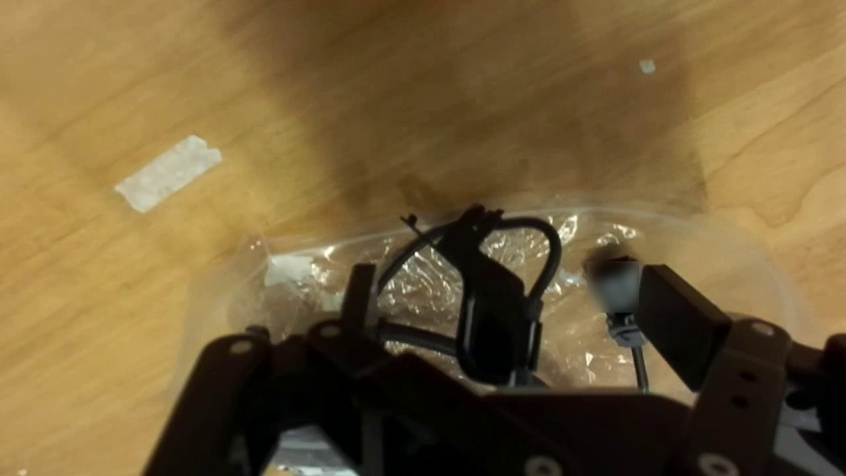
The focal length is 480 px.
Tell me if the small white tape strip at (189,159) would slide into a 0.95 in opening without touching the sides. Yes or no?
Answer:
yes
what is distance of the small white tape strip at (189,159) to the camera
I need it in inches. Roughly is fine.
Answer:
The depth is 7 in.
